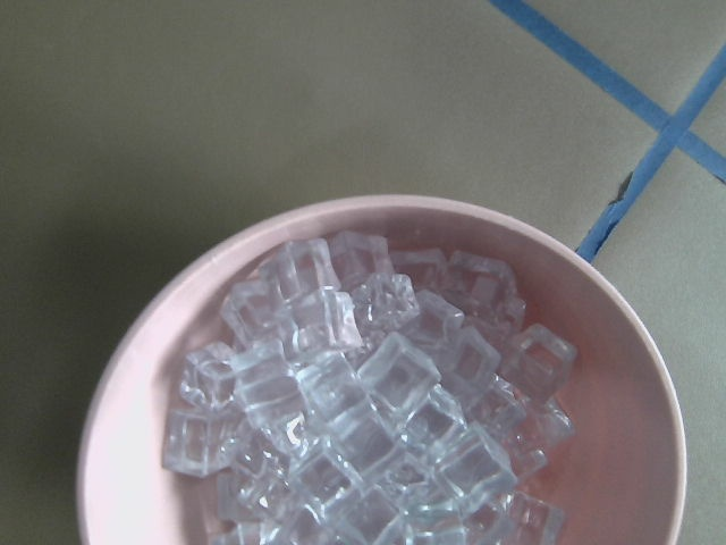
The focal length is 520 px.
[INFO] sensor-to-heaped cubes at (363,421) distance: 202 millimetres
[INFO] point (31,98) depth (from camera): 244 millimetres
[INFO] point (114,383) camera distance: 163 millimetres
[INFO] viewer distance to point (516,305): 222 millimetres
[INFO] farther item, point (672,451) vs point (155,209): point (155,209)
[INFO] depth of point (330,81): 251 millimetres
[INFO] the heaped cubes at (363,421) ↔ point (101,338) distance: 144 millimetres
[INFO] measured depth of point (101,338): 259 millimetres
